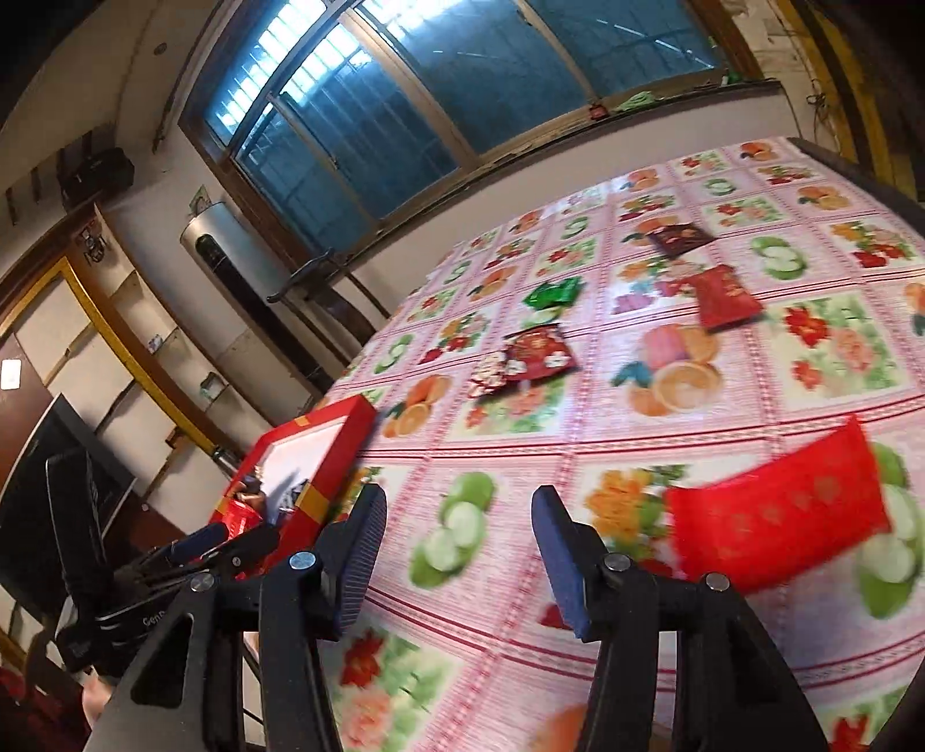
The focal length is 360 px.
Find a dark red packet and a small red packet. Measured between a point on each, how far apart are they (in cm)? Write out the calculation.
Dark red packet: at (672, 239), depth ≈ 27.2 cm
Small red packet: at (537, 353), depth ≈ 27.8 cm
Gap across the image ≈ 18.7 cm
Depth gap = 27.8 - 27.2 = 0.6 cm
Straight-line distance = sqrt(gap across the image^2 + depth gap^2) = sqrt(18.7^2 + 0.6^2) = 18.7 cm
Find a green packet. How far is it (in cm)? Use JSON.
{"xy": [560, 293], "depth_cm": 33.1}
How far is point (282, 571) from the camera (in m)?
0.071
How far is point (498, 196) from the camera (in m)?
1.291
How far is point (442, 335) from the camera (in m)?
0.462
